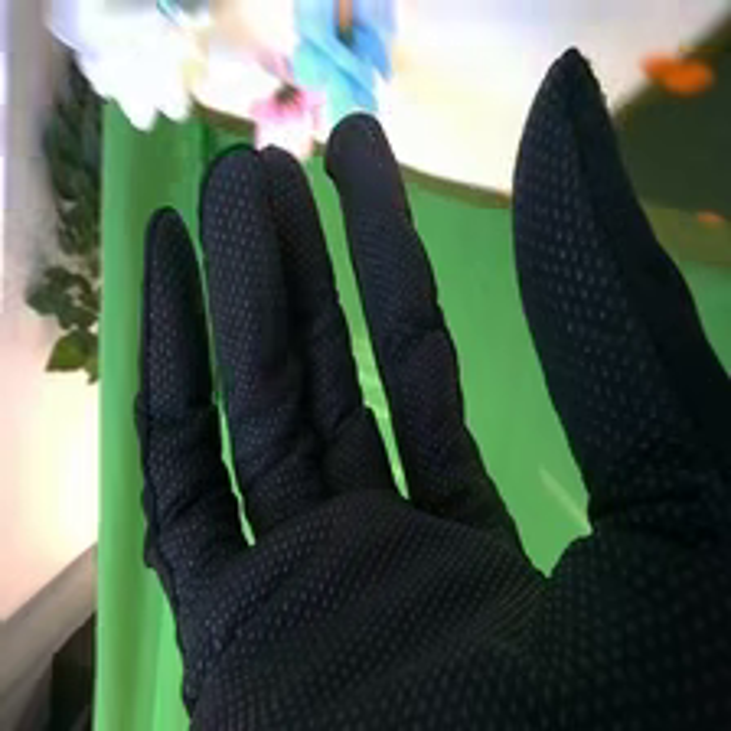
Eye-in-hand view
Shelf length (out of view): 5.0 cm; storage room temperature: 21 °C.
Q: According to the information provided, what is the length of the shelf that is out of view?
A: The stated length of the shelf is 5.0 cm.
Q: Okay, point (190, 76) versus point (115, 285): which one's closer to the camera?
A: Point (190, 76)
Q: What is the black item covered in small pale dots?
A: It is a glove worn on a hand.
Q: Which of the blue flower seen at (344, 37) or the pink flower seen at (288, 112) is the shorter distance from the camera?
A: The blue flower
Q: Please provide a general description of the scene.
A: A hand in a black textured glove is held open, palm towards the camera, in front of a bright green surface. Blurred white, pink and blue shapes resembling flowers appear along the top, and green leaves are visible at the left.
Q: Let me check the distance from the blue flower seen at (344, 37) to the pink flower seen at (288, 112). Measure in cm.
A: 7.9cm
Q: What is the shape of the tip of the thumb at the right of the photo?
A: The tip of the thumb is tapered to a narrow, rounded point.
